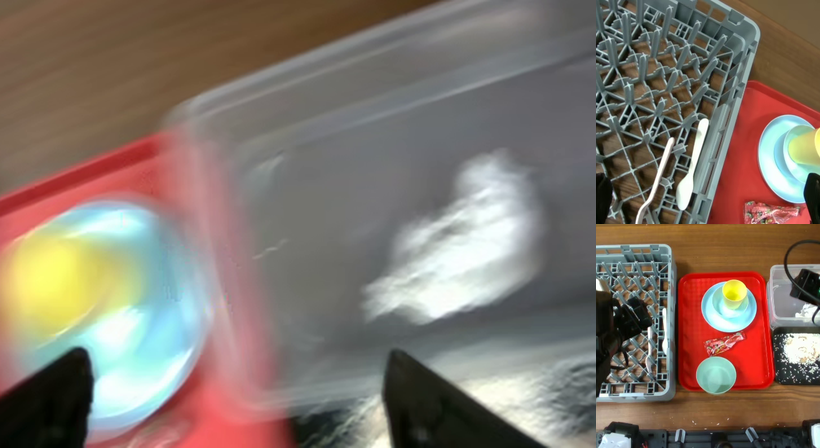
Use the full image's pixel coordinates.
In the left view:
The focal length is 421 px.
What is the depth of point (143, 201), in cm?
36.9
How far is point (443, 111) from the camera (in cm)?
30.3
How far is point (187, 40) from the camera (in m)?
0.389
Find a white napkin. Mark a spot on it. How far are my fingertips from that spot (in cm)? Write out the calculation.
Where the fingertips would meet: pixel (237, 367), depth ≈ 9.5 cm
White napkin: pixel (463, 246), depth ≈ 28.6 cm
Ahead = object depth - fingertip depth = 28.6 - 9.5 = 19.1 cm
Right of the fingertips ≈ 15.4 cm
Down from the fingertips ≈ -1.2 cm
Distance = sqrt(ahead^2 + right^2 + down^2) = sqrt(19.1^2 + 15.4^2 + (-1.2)^2) = 24.6 cm
